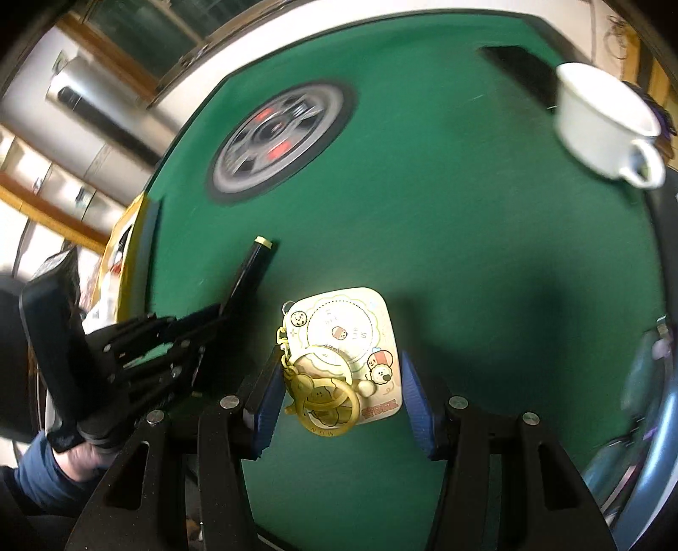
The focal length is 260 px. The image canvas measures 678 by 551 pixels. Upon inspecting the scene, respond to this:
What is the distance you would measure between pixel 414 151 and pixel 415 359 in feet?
0.52

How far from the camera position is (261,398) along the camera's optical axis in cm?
7.7

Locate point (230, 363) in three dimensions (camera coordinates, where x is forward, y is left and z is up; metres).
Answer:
(0.183, 0.086, -0.059)

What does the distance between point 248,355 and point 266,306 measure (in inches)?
1.56

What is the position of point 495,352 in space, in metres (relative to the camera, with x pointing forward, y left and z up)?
(0.117, -0.082, -0.034)

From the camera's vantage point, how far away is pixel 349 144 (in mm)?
206

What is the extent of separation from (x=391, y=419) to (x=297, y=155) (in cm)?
23.6

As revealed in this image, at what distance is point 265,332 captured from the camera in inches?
7.04

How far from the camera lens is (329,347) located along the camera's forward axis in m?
0.10

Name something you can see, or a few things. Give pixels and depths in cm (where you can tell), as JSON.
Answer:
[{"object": "gold keyring", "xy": [322, 406]}, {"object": "cup", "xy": [606, 119]}, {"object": "cream cartoon card", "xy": [343, 335], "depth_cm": 10.3}]

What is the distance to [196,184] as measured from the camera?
1.018ft

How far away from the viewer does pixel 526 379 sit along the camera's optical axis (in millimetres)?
105

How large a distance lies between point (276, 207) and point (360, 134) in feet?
0.33

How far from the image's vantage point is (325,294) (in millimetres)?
107

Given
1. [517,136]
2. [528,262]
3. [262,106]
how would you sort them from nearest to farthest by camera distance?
[528,262]
[517,136]
[262,106]

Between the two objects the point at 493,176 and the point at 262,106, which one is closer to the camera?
the point at 493,176

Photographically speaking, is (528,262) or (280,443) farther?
(280,443)

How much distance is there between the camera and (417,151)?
0.17 metres
